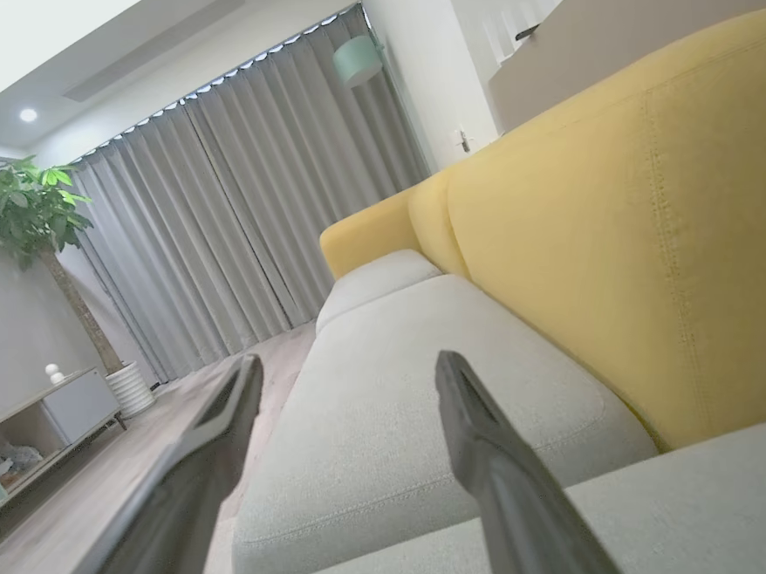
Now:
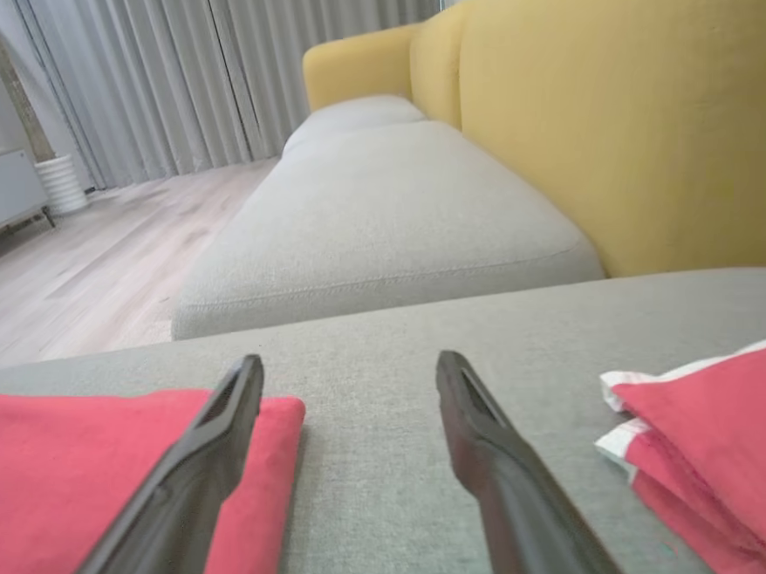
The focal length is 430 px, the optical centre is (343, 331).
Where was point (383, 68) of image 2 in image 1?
[390, 231]
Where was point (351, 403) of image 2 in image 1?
out of view
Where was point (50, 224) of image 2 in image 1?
[122, 428]
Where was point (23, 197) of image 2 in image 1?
[98, 411]
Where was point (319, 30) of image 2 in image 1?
[328, 210]
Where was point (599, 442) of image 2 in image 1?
out of view
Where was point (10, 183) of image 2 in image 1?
[85, 400]
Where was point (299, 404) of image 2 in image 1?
out of view
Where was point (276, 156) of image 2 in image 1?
[312, 325]
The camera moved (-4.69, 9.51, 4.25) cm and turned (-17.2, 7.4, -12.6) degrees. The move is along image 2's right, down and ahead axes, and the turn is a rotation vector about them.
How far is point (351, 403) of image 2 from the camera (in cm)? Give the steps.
In image 1: out of view, so can't triangulate
Estimated depth ≈ 25.7 cm
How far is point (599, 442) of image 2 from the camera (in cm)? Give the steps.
In image 1: out of view, so can't triangulate
Estimated depth ≈ 19.2 cm
